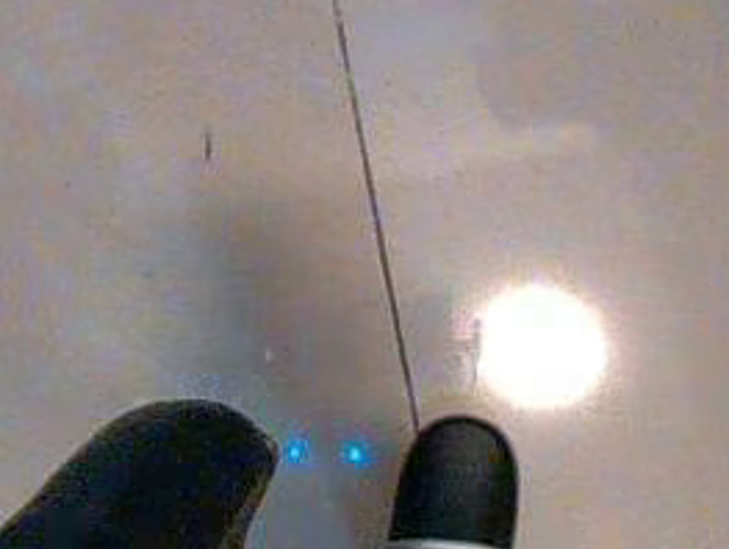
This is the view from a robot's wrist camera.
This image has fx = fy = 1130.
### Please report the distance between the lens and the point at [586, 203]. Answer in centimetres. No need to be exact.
The point at [586, 203] sits about 61 cm away.

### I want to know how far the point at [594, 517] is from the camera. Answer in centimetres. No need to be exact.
61 cm, roughly.

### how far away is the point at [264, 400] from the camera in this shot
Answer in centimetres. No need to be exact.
63 cm.

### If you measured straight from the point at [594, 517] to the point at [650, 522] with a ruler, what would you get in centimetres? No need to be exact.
Straight line: 3 cm.

